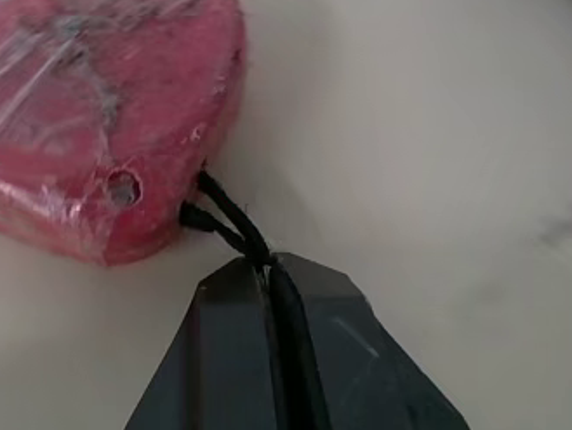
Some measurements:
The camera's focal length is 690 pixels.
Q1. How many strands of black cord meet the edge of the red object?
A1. Two strands of black cord meet its edge.

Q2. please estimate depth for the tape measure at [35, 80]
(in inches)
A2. 3.6 inches

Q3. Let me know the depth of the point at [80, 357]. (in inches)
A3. 3.6 inches

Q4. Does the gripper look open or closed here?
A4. Closed, around a cord

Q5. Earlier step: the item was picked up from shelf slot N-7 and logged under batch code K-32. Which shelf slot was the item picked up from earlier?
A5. The item was picked up from shelf slot N-7.

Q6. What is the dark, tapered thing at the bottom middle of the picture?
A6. It is the gripper that is handling the things in view.

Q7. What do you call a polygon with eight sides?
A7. An octagon

